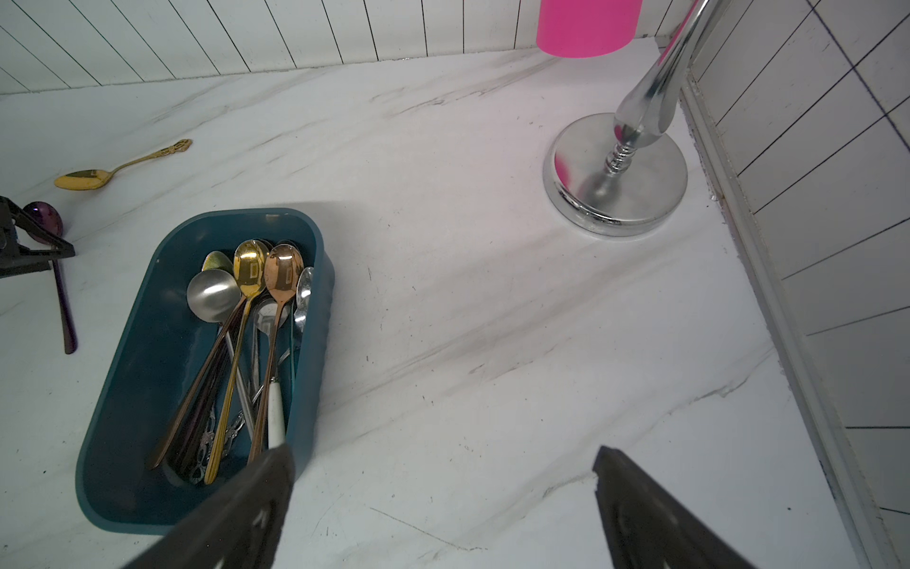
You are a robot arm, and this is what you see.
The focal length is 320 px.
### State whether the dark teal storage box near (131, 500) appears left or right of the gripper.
left

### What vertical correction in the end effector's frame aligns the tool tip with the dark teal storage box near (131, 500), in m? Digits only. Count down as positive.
0.165

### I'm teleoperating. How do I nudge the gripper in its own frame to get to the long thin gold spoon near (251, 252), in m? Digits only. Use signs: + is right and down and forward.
(-0.198, 0.031, 0.242)

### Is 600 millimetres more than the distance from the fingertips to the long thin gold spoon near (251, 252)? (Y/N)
Y

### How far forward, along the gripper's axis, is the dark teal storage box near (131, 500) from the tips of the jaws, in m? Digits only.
0.087

